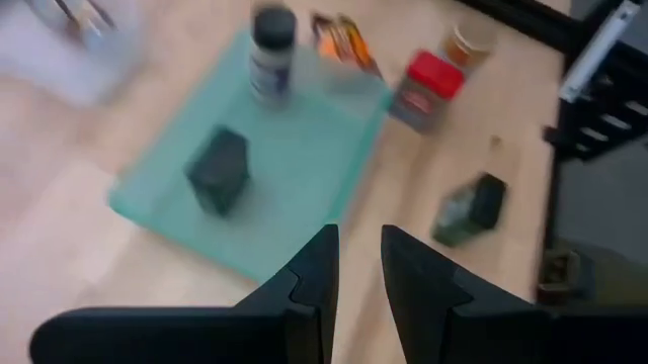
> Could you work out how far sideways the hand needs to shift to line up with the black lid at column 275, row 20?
Left 6.0 cm
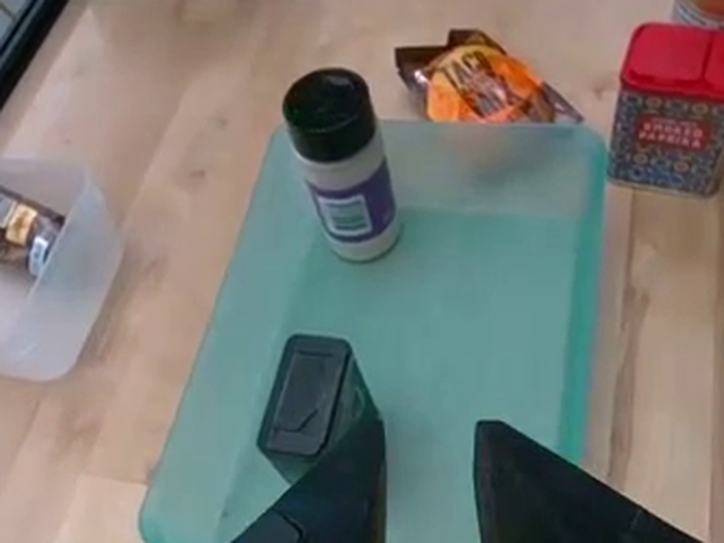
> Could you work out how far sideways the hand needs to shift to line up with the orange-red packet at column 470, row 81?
Right 6.2 cm
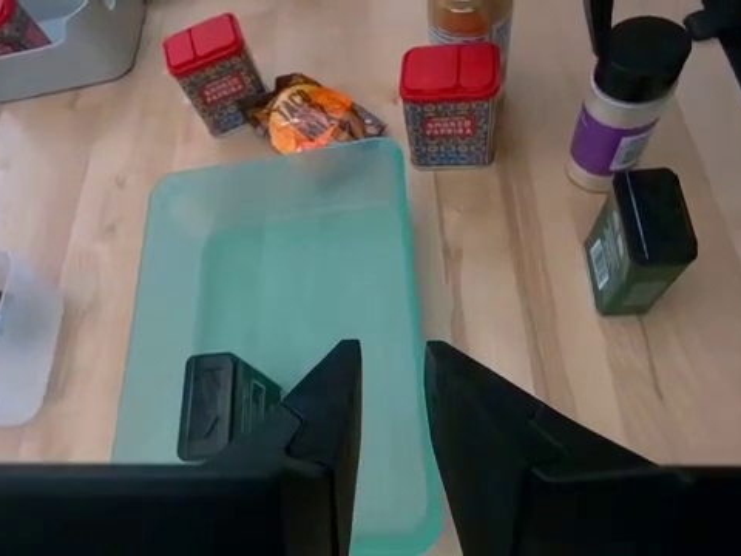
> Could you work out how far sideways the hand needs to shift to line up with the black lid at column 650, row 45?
Right 15.7 cm
